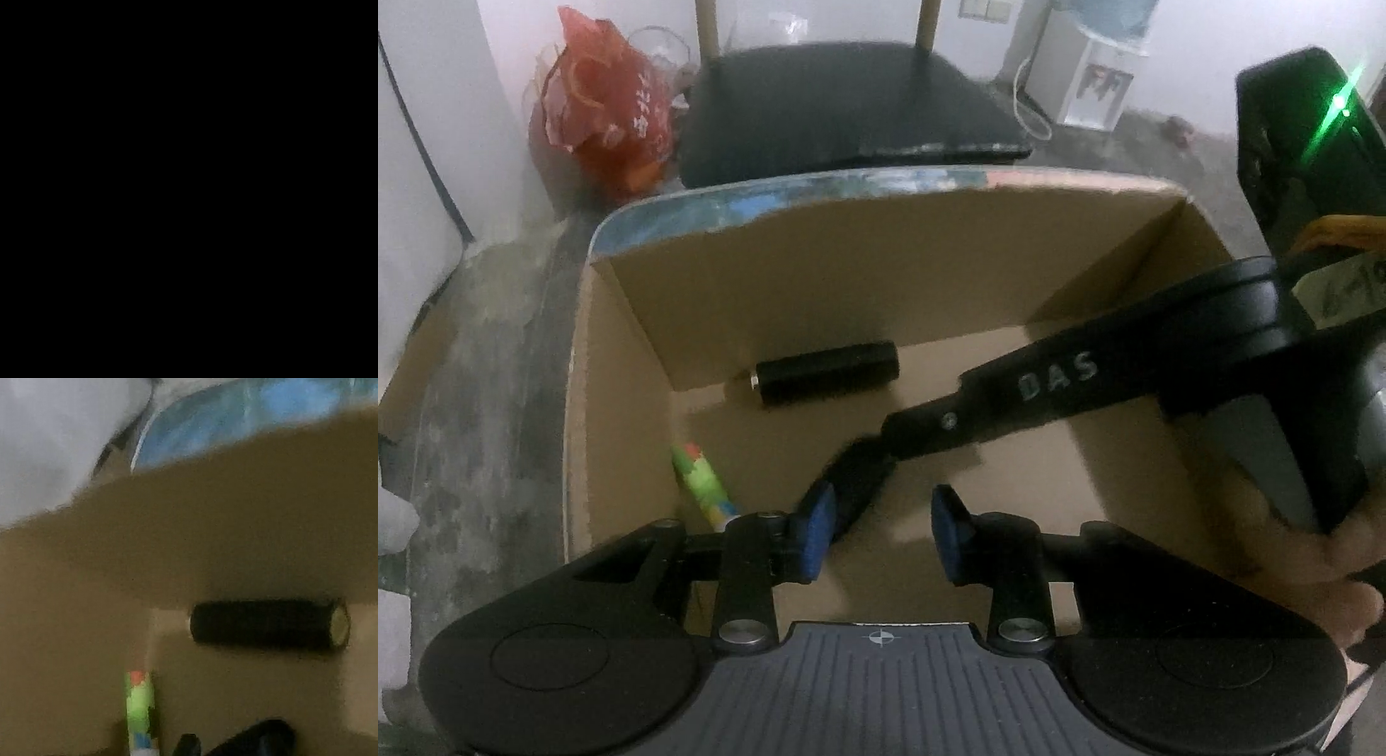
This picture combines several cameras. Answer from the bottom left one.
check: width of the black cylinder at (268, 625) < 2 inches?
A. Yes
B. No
A
